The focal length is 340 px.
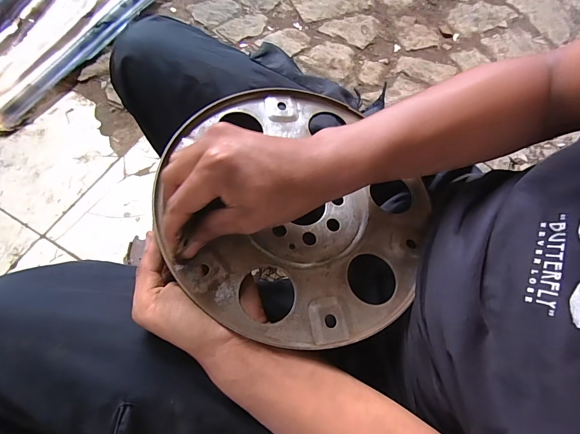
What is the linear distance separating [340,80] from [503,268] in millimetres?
909

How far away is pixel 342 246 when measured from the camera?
0.324 metres

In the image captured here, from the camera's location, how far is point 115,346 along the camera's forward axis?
10.53 inches

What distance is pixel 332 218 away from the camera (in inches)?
13.22

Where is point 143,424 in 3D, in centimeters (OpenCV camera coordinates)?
(-11.2, 15.8, 25.8)

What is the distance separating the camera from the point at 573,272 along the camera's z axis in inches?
9.14

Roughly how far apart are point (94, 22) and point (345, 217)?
1206mm

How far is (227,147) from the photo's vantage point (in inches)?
9.19

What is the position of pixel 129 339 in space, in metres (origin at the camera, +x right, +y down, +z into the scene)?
(-0.129, 0.099, 0.271)

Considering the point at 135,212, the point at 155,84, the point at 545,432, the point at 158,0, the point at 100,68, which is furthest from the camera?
the point at 158,0

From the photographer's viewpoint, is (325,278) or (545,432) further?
(325,278)

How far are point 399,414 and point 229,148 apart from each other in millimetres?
250

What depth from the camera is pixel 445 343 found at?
0.865 feet

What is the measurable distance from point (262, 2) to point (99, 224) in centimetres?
95.1

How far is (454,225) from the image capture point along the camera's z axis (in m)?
0.303

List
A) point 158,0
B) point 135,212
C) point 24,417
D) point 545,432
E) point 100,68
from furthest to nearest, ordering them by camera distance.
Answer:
point 158,0 → point 100,68 → point 135,212 → point 24,417 → point 545,432

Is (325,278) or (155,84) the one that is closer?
(325,278)

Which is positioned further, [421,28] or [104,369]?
[421,28]

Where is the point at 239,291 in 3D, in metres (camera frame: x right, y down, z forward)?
(-0.042, 0.062, 0.284)

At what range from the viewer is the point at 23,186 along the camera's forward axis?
0.885 meters

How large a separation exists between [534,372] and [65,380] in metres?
0.334

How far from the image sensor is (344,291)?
30.1cm

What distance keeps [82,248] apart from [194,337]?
2.311ft
